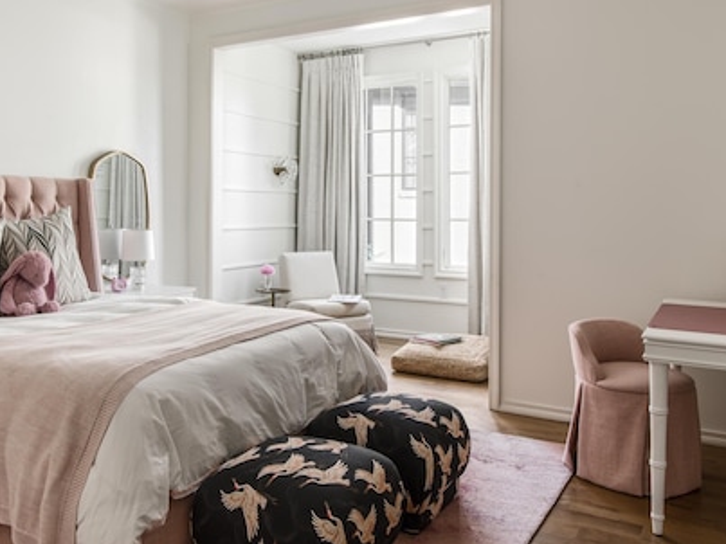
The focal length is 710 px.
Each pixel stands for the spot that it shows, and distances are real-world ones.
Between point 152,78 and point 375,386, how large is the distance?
303cm

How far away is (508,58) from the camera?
431 cm

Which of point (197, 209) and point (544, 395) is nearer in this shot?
point (544, 395)

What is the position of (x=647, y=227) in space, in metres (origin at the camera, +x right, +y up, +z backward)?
(1.56, 0.25, -4.04)

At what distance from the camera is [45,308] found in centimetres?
346

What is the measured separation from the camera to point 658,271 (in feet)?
13.2

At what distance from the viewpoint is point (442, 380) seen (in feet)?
17.2

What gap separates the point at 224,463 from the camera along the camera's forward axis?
7.82 feet

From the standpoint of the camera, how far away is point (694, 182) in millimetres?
3934

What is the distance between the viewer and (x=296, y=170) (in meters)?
6.94

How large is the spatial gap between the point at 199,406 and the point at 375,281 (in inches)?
182

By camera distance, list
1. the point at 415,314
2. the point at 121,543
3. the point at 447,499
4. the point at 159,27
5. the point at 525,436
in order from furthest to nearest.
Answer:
the point at 415,314 → the point at 159,27 → the point at 525,436 → the point at 447,499 → the point at 121,543

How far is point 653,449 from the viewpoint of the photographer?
9.23 ft

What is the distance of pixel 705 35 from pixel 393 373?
302cm

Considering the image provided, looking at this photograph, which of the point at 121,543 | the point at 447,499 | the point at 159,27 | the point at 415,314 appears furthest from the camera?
the point at 415,314

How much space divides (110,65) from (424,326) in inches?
142

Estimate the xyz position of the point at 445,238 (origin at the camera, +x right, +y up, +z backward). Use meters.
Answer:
(0.75, 0.31, -6.62)

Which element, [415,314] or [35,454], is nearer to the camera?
[35,454]

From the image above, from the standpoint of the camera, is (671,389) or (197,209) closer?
(671,389)

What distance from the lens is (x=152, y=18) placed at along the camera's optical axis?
5059mm

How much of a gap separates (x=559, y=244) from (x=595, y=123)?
2.35ft

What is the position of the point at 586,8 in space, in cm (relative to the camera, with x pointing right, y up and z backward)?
(126, 151, -409)

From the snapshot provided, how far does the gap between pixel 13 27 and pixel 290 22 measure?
1.90 m
